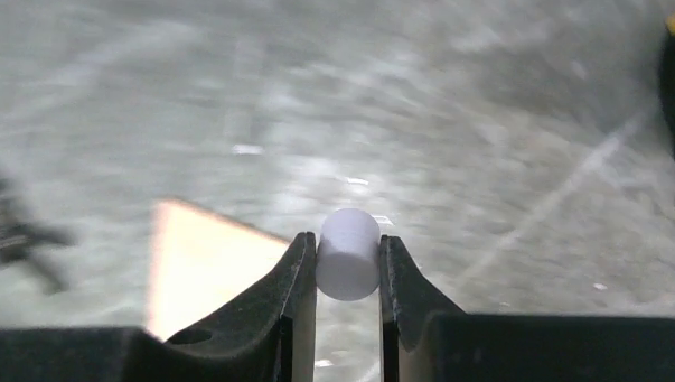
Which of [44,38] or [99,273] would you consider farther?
[99,273]

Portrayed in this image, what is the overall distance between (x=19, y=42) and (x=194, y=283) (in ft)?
0.618

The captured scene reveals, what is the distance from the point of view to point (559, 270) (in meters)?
0.242

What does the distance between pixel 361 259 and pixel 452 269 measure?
157 mm

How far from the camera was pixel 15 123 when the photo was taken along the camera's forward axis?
1.118 feet

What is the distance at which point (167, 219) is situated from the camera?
0.319 metres

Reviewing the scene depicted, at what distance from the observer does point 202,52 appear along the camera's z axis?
275 mm

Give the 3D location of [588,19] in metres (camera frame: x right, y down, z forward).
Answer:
(0.110, -0.075, 0.204)

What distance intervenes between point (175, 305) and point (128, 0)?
194mm

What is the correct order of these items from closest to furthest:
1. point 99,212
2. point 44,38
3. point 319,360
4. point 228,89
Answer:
point 319,360 < point 228,89 < point 44,38 < point 99,212

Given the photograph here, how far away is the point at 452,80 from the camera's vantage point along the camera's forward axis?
232 mm

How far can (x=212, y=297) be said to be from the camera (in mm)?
325

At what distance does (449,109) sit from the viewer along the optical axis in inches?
9.33

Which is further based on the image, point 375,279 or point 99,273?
point 99,273

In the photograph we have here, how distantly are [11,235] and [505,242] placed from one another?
1.143ft

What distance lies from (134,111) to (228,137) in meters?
0.065

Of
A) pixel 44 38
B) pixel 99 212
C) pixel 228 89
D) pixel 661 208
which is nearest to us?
pixel 661 208

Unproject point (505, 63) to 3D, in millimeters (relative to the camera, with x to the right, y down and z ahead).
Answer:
(79, -60, 221)

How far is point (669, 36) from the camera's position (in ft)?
0.600

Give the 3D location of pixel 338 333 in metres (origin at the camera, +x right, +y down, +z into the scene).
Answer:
(0.000, 0.032, 0.111)

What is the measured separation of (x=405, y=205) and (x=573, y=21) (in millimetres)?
120

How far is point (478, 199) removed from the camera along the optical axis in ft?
0.805

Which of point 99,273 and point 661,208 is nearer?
point 661,208
